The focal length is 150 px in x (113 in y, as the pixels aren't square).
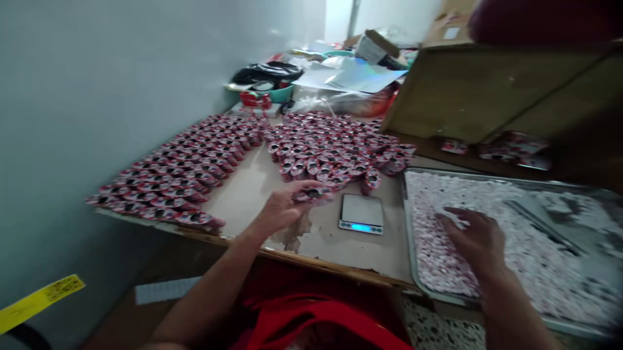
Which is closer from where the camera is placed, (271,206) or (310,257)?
(271,206)

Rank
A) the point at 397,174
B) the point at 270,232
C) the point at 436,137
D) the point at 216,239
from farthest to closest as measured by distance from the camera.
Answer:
the point at 436,137 > the point at 397,174 > the point at 216,239 > the point at 270,232

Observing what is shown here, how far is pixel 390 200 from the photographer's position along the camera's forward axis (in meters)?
0.448

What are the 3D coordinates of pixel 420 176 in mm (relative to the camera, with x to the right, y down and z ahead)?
(354, 7, 472)

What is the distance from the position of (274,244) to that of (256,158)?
1.266 ft

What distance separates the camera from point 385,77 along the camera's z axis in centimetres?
80.4

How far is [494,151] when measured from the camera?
1.698ft

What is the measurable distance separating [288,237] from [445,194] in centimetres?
47.0

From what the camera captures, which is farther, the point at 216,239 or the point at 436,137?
the point at 436,137

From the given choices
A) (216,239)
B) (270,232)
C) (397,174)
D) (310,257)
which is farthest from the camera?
(397,174)

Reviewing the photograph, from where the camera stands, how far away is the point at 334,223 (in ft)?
1.293

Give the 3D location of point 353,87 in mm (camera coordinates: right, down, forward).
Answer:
(241, -594, 779)

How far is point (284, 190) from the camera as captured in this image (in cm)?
26.8

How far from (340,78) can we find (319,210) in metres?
0.901

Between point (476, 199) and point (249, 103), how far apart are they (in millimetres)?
984

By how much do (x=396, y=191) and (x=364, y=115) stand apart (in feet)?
1.838

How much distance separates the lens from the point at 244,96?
0.714m

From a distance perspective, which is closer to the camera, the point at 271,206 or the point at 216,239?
the point at 271,206

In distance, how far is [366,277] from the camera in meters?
0.309

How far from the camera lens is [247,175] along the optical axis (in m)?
0.518

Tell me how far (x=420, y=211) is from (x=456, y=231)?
0.101 metres

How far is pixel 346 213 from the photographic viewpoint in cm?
40.3

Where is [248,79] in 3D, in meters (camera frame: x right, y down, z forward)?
(-0.298, -0.648, 0.772)
